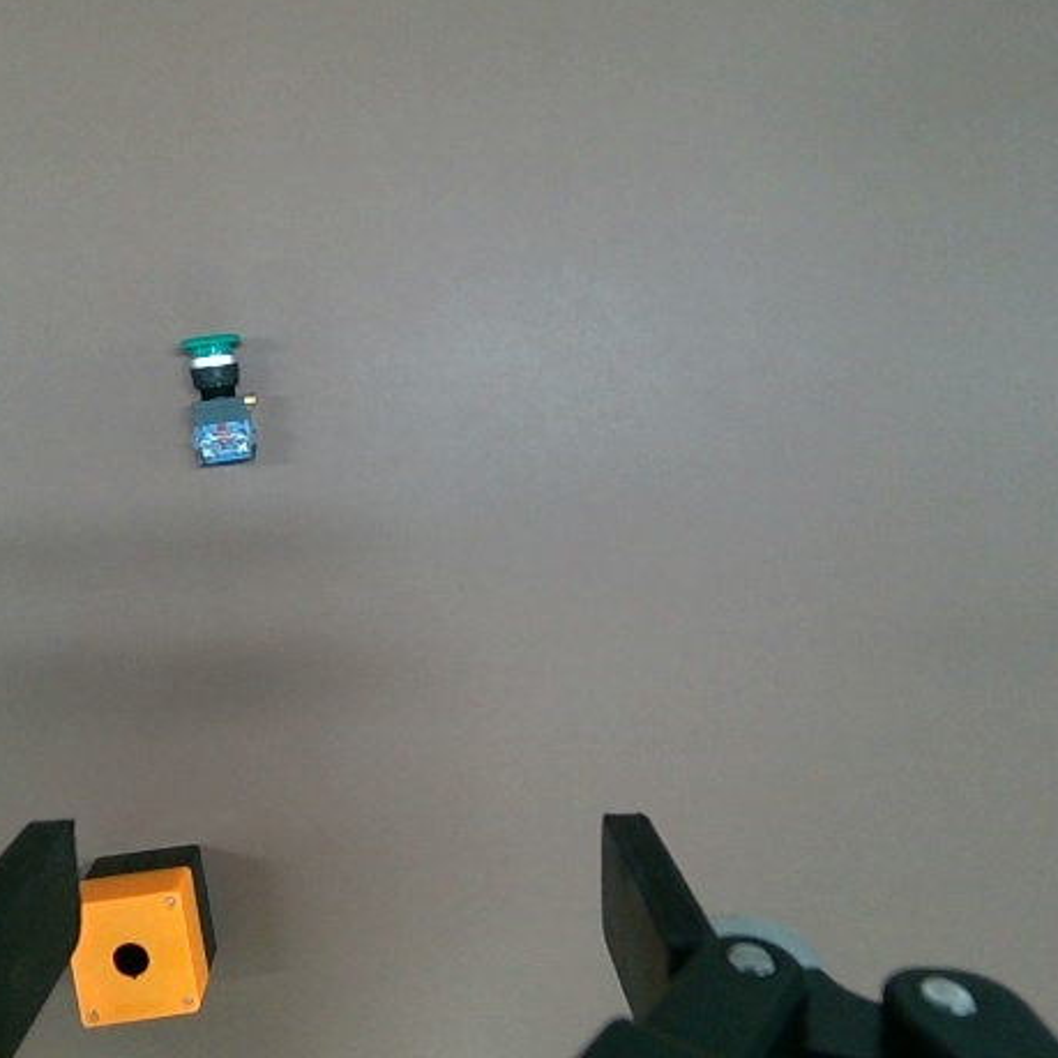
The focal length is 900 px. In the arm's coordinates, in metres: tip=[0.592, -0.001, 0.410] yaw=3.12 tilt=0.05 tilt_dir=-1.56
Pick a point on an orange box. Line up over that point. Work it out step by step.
Orange box: pixel (146, 948)
Where the gripper would land: (378, 559)
Gap right in the picture ≈ -0.142 m
Gap up in the picture ≈ -0.228 m
Picture right, in the arm's axes = (cos(yaw), sin(yaw)) = (cos(3.12), sin(3.12)) = (-1.000, 0.022)
Picture up, in the arm's axes = (-sin(yaw), cos(yaw)) = (-0.022, -1.000)
Move = gap right × picture right + gap up × picture up = -0.142 × (-1.000, 0.022) + (-0.228) × (-0.022, -1.000) = (0.147, 0.225) m
Goal = tip + move = (0.592, -0.001) + (0.147, 0.225) = (0.739, 0.224) m
Length of the move = √(0.147² + 0.225²) = 0.269 m
Already lined up (within 0.02 m)? 0.269 ≥ 0.02, so no
